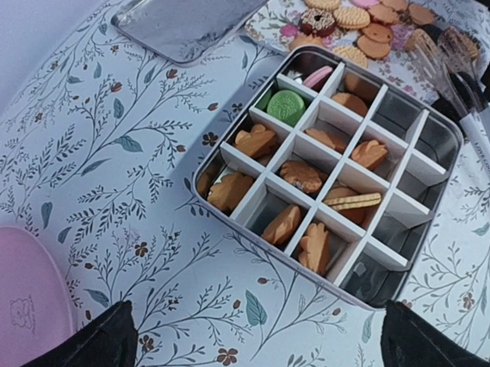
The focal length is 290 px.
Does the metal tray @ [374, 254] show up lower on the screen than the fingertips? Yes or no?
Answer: No.
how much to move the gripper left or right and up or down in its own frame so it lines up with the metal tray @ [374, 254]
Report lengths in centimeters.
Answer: Aligning the claw with the metal tray @ [374, 254] in the end effector's frame takes 9.3 cm to the right and 6.5 cm down.
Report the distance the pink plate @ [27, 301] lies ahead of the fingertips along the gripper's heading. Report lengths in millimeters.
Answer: 87 mm ahead.
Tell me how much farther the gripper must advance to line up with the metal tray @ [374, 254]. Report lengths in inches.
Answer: The metal tray @ [374, 254]: 4.2 in.
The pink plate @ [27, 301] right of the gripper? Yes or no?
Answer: no
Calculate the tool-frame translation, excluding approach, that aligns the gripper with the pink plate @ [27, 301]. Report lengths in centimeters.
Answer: It's 25.4 cm to the left and 14.1 cm down.
